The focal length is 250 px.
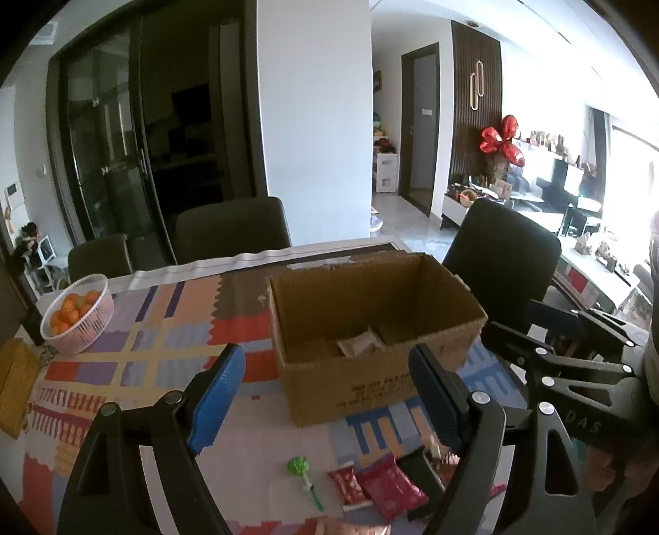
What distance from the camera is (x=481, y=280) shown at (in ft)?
2.360

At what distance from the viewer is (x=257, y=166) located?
1.214 m

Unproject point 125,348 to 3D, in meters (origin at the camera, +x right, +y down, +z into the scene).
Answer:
(-0.420, 0.143, 0.390)

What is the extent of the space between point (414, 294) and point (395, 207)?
2926 mm

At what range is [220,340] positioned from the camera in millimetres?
424

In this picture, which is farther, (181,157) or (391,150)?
(391,150)

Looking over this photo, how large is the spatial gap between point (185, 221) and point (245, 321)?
1.538ft

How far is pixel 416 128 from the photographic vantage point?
113.30 inches

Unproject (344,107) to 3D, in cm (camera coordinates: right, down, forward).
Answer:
(9.5, -91.1, 111.3)

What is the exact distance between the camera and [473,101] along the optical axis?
1.665 meters

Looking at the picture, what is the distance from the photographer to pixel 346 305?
0.372 meters

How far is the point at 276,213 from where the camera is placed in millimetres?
764

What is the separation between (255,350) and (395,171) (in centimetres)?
354.4

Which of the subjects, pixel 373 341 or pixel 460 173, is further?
pixel 460 173

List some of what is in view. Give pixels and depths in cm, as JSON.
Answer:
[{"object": "green lollipop", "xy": [300, 467], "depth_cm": 23.2}, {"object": "open cardboard box", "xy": [382, 382], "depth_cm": 25.8}, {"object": "white snack packet", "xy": [359, 343], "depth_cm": 37.3}]

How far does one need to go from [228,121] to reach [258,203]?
0.885m

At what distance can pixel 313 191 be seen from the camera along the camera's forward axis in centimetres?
136.1

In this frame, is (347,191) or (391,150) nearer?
(347,191)
